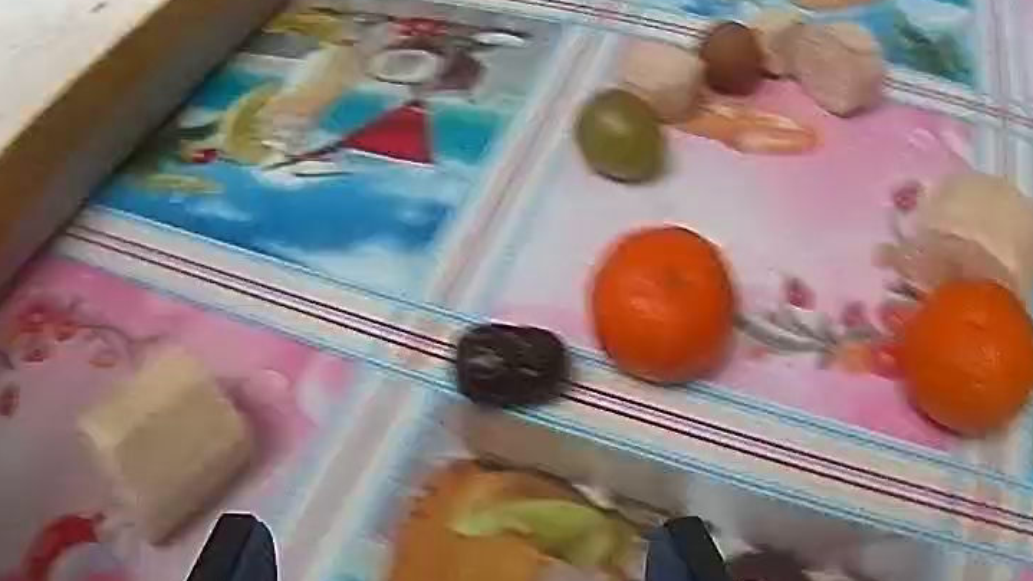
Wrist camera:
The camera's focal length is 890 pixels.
Comparing the orange at (660, 284) with the green fruit at (619, 134), which is smaller in real life?
a: the orange b: the green fruit
b: the green fruit
For reaching the green fruit at (619, 134), does the orange at (660, 284) go up or down in the picture?
a: up b: down
a: up
